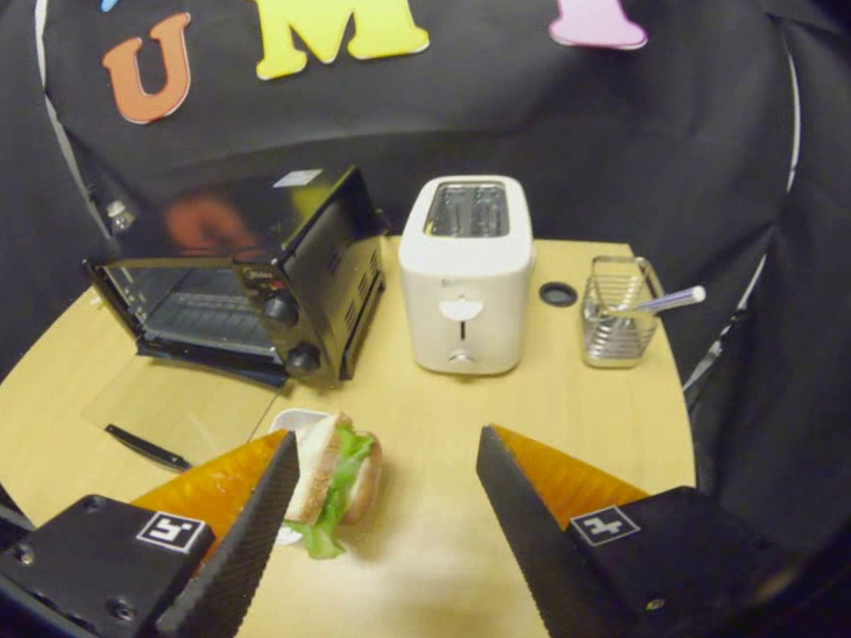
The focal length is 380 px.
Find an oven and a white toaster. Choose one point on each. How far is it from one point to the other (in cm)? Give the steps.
Oven: pixel (274, 270), depth ≈ 30.7 cm
White toaster: pixel (465, 270), depth ≈ 31.8 cm
Offset across the image ≈ 16.2 cm
Depth offset = 31.8 − 30.7 = 1.1 cm
Total distance = √(offset across the image² + depth offset²) = √(16.2² + 1.1²) = 16.2 cm
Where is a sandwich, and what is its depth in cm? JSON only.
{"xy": [338, 480], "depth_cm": 22.1}
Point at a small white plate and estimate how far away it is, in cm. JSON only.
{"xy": [295, 422], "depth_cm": 34.8}
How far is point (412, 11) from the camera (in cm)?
50.3
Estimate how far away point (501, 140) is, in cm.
63.8
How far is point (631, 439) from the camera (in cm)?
29.6
